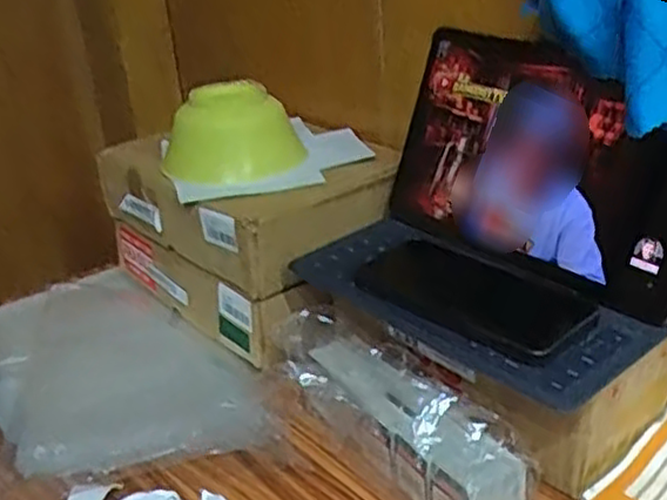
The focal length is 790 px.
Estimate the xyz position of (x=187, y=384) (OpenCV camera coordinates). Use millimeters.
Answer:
(-122, 112, 662)

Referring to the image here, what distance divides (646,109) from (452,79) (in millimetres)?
271

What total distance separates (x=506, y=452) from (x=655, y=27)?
10.56 inches

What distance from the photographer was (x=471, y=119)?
0.64 meters

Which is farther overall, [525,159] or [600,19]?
[525,159]

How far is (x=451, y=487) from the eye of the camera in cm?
48.9

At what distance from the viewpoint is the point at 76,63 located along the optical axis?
3.870 feet

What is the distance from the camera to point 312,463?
0.58m

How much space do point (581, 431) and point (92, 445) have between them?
36.3 centimetres

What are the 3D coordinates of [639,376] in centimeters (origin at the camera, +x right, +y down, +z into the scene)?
(21.0, 8.7, 53.3)

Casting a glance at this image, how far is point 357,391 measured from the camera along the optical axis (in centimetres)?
58.4

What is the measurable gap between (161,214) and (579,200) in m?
0.37

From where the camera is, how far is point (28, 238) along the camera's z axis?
1.27 metres

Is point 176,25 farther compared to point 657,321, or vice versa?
point 176,25

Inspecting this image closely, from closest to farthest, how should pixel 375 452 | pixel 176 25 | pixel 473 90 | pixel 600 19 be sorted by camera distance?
pixel 600 19
pixel 375 452
pixel 473 90
pixel 176 25

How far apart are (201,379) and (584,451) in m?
0.32

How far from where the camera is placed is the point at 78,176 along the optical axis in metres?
1.26

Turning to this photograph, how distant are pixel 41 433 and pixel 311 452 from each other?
208 mm

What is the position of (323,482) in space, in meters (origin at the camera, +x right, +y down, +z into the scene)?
(-0.007, 0.167, 0.565)

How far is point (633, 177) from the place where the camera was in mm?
545

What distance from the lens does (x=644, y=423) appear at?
0.57m

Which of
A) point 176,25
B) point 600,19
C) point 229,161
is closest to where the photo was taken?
point 600,19

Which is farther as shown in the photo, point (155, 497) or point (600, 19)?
point (155, 497)
